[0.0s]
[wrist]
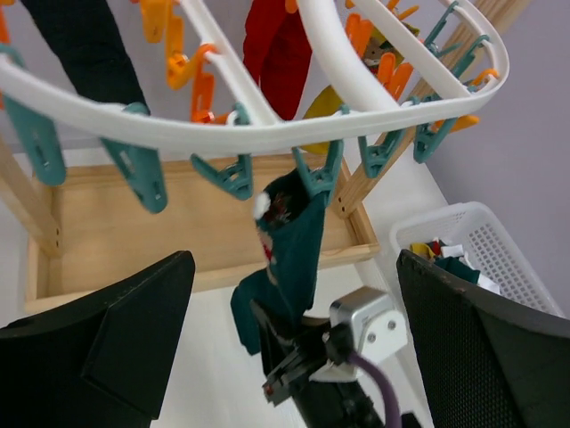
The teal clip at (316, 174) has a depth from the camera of 23.4 cm.
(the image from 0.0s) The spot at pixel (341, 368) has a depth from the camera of 24.0 cm.
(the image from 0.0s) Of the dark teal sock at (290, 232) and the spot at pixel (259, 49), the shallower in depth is the dark teal sock at (290, 232).
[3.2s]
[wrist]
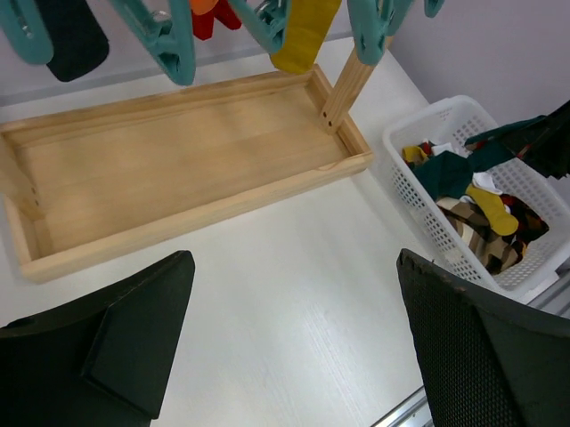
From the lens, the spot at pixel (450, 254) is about 59.5 cm away.
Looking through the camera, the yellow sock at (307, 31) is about 52.3 cm away.
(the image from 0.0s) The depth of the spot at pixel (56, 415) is 7.1 cm.
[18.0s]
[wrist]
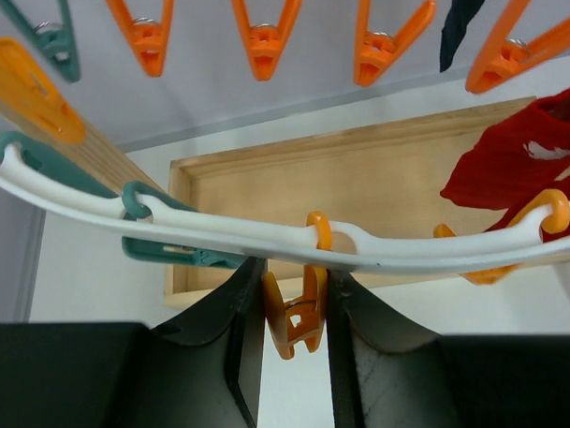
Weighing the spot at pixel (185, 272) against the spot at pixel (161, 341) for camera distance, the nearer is the spot at pixel (161, 341).
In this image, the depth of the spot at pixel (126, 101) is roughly 62.4 cm.
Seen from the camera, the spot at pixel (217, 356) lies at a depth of 6.2 cm.
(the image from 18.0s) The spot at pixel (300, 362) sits 49.3 cm from the camera.
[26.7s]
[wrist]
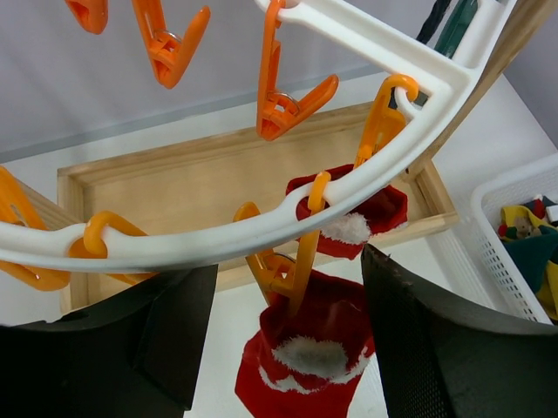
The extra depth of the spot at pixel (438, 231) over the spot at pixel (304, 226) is 43.2 cm.
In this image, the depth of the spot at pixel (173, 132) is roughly 61.1 cm.
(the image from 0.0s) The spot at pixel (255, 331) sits 40.6 cm from the camera.
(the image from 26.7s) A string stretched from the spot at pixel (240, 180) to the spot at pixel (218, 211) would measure 6.3 cm.
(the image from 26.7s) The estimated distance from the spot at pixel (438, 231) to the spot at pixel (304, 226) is 49.3 cm.
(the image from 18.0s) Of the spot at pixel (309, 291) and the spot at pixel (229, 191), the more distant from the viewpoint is the spot at pixel (229, 191).
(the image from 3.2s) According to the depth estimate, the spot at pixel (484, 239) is 61.6 cm from the camera.
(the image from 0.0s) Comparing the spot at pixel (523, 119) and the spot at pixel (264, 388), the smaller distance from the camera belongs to the spot at pixel (264, 388).
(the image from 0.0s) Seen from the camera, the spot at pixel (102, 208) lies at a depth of 60.2 cm.
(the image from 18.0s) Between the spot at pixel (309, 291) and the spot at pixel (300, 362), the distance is 39.9 cm.
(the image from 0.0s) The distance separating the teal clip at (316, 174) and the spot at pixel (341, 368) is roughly 13.5 cm.
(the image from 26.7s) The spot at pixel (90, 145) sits 59.8 cm from the camera.
